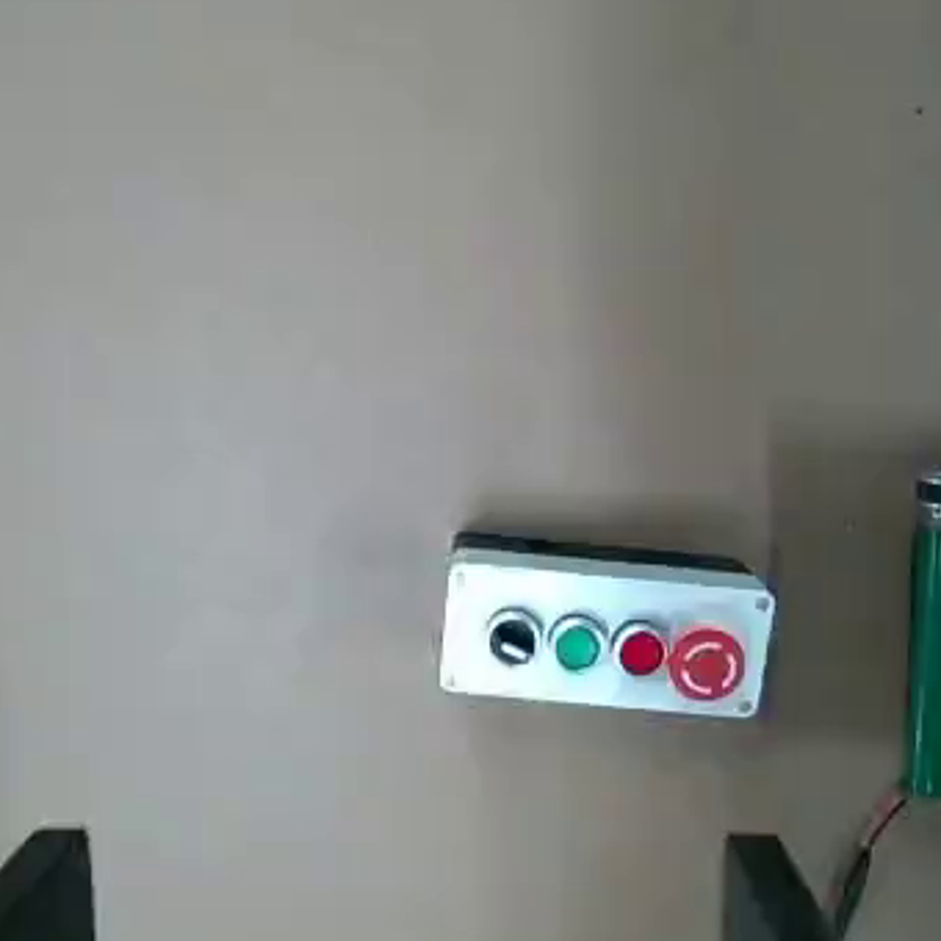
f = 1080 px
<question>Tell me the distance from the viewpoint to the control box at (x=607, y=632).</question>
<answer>557mm</answer>
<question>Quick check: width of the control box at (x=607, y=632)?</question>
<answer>84mm</answer>
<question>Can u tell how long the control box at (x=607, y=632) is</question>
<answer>170mm</answer>
